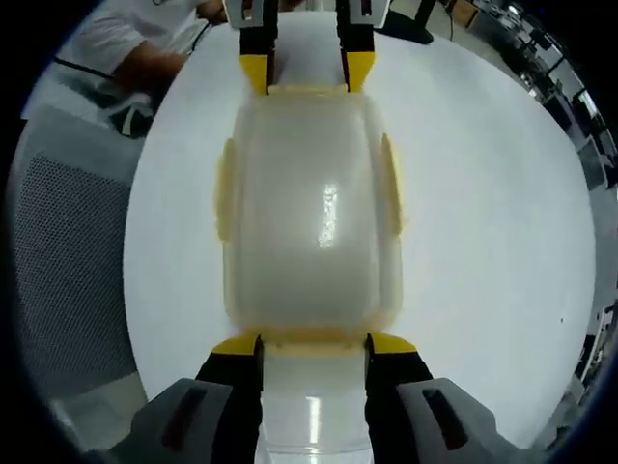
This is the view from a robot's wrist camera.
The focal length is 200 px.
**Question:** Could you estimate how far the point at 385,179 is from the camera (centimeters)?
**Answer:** I'd say 13.4 cm.

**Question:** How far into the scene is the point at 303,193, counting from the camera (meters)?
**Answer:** It's about 0.133 m away.

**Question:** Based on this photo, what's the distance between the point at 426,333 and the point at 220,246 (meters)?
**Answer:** About 0.160 m, straight-line.

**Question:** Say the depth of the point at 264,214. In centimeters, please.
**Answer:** Estimated at 13.2 cm.

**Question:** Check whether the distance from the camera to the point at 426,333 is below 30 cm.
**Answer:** yes

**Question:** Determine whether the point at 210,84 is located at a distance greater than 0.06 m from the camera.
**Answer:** yes

